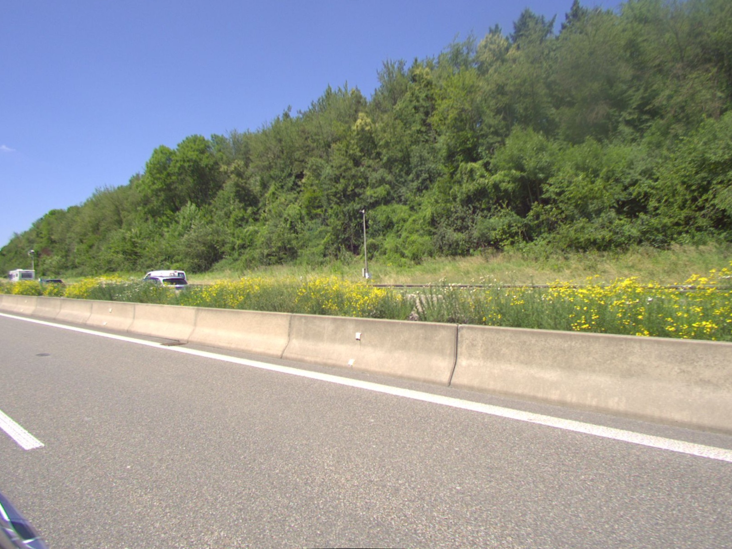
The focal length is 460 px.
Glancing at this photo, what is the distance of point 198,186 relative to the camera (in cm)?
7895

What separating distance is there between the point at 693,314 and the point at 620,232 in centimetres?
2628

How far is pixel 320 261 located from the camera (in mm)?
47376

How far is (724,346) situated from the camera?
4.39m

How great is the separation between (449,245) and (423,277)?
17.5 ft

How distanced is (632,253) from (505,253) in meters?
9.10

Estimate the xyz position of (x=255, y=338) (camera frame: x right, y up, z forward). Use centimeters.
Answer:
(-224, -125, 914)

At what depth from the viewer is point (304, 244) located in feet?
166

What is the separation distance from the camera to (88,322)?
14997mm

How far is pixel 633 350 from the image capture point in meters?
4.86

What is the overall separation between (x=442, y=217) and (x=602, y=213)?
13.2 meters

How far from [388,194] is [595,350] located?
41763 millimetres

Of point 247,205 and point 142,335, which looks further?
point 247,205

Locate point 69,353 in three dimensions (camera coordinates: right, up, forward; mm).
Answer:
(-6192, -1597, 9407)

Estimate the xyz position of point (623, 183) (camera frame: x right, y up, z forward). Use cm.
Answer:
(1690, 585, 3036)

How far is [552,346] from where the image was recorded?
5.42m

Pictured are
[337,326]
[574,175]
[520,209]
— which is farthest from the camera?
[520,209]

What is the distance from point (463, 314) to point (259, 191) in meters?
63.5

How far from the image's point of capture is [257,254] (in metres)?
52.2

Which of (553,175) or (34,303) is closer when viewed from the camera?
(34,303)

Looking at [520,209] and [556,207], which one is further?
[520,209]

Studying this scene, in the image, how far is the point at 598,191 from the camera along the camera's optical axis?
2856 cm

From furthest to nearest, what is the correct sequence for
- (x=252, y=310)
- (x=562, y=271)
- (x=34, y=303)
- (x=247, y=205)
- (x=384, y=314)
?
(x=247, y=205) > (x=562, y=271) > (x=34, y=303) > (x=252, y=310) > (x=384, y=314)
